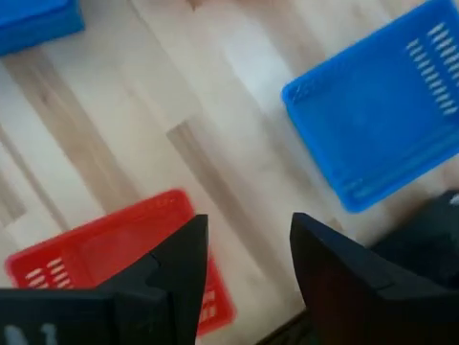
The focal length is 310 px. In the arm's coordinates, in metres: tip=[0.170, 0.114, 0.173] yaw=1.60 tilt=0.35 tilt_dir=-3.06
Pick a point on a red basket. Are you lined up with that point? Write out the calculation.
Red basket: pixel (72, 262)
Going straight down, the gripper lands at: (238, 191)
Gap right in the picture ~ -0.159 m
Gap up in the picture ~ -0.067 m
Picture right, in the arm's axes = (cos(yaw), sin(yaw)) = (cos(1.60), sin(1.60)) = (-0.029, 1.000)
Picture up, in the arm's axes = (-sin(yaw), cos(yaw)) = (-1.000, -0.029)
Move = gap right * picture right + gap up * picture up = -0.159 * (-0.029, 1.000) + (-0.067) * (-1.000, -0.029) = (0.072, -0.157) m
Goal = tip + move = (0.170, 0.114) + (0.072, -0.157) = (0.242, -0.043) m
Length of the move = sqrt(0.072**2 + (-0.157)**2) = 0.173 m
Lined up (within 0.02 m)? 0.173 >= 0.02, so no
